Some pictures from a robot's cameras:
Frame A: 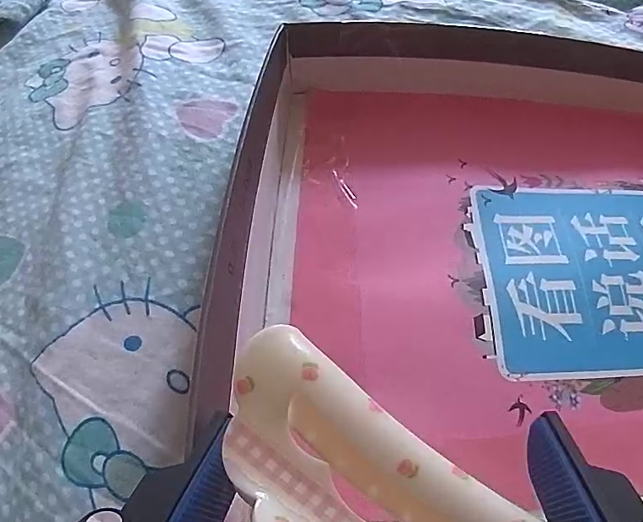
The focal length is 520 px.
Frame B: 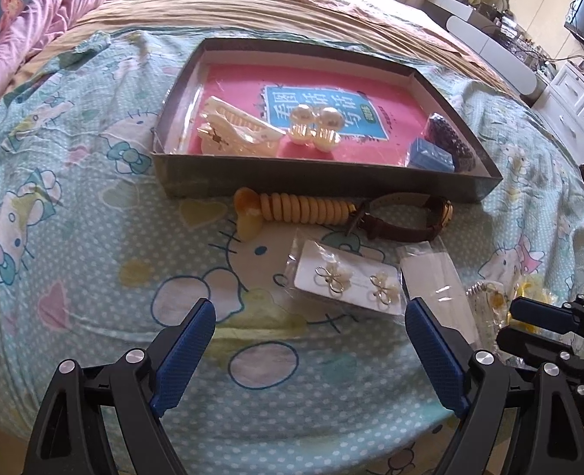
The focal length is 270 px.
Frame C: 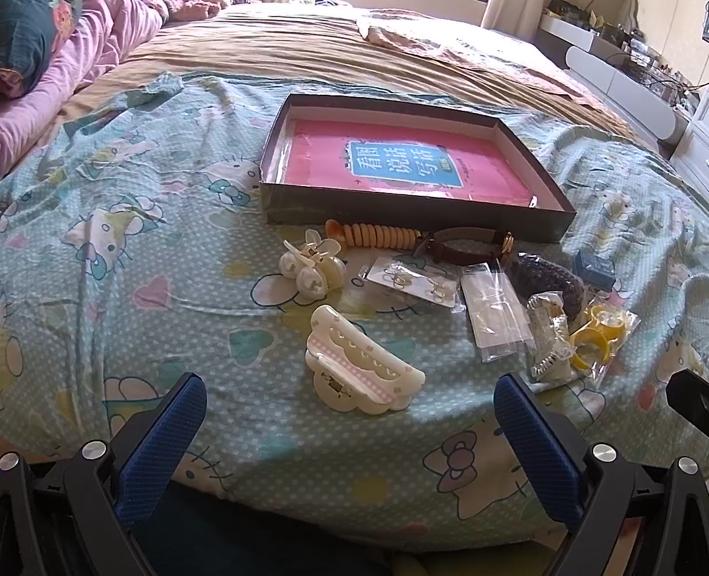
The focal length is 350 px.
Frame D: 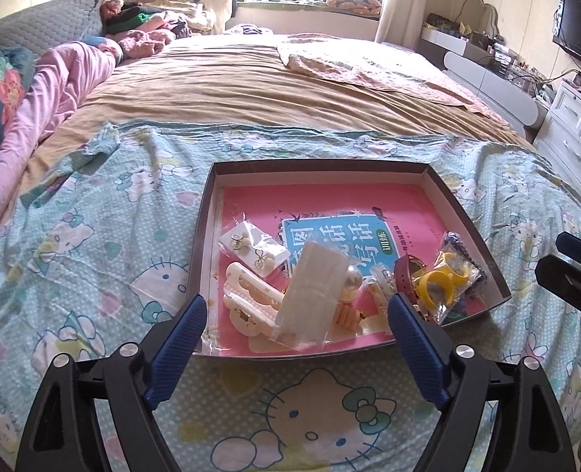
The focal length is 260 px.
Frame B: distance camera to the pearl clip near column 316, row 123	192 millimetres
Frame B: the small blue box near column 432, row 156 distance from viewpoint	206 millimetres
